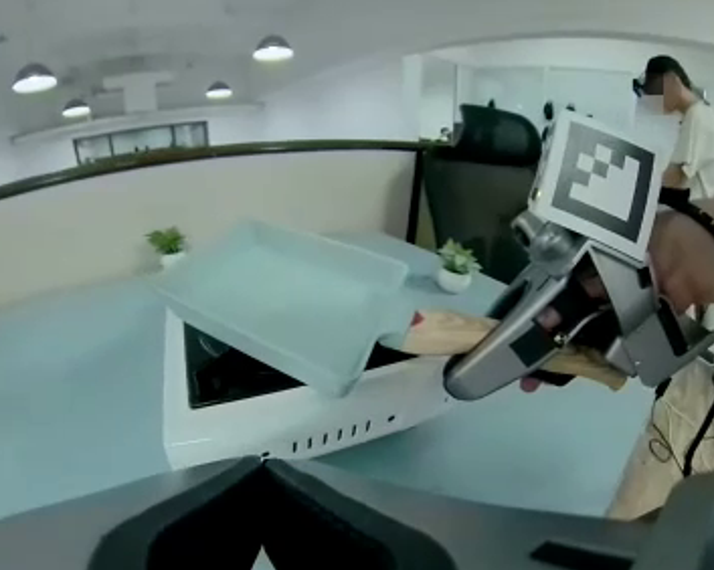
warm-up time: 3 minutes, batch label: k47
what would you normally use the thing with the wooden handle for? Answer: cooking or frying food
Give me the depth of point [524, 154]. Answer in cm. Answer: 105.7 cm
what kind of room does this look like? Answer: it looks like an office with hanging ceiling lamps.
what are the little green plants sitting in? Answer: small white pots
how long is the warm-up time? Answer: the warm-up time is 3 minutes.
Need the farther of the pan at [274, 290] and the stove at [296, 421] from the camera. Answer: The pan
